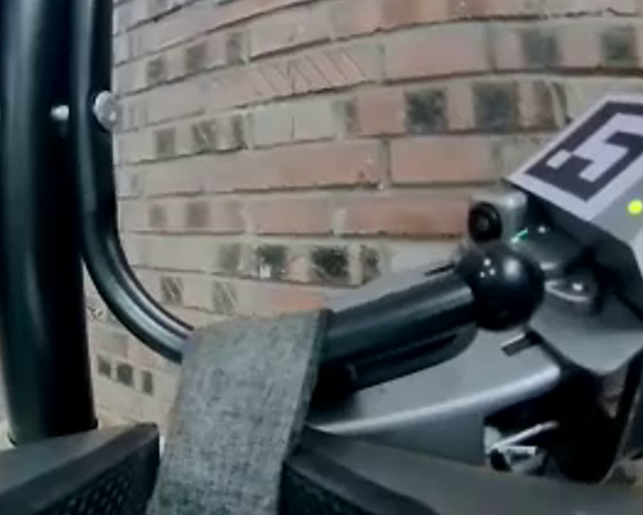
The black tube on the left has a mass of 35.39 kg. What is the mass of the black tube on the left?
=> The black tube on the left has a mass of 35.39 kg.
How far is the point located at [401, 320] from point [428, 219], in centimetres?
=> 36.3 cm
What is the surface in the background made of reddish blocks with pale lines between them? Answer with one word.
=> Wall
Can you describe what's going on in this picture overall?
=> This is a close-up view of black tubes and grey and black equipment in front of a brick wall. A strip of grey woven fabric hangs over a dark bar in the middle, and a black-and-white square marker sits on the device at the right. Dark textured pieces run along the bottom edge.
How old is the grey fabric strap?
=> I can't tell from the photo.
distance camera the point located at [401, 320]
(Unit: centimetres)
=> 9.0 cm
